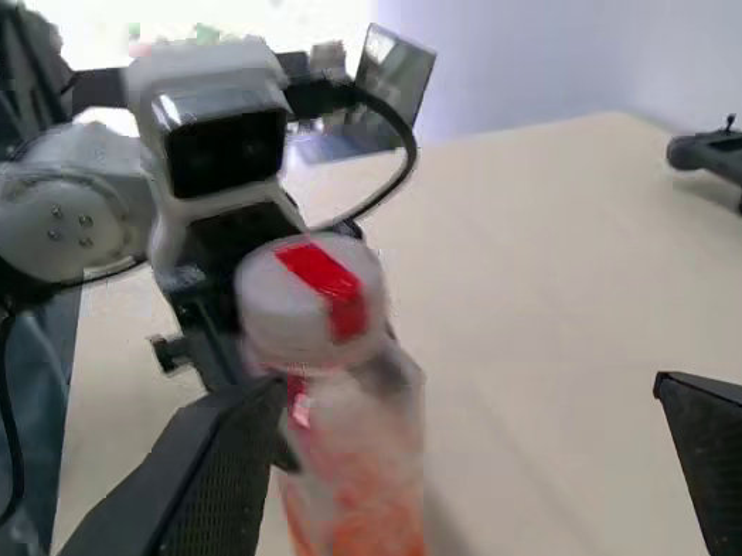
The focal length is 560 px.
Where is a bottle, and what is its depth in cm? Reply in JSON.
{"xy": [312, 290], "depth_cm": 14.7}
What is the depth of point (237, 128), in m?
0.18
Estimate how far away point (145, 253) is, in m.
0.29
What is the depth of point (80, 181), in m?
0.25
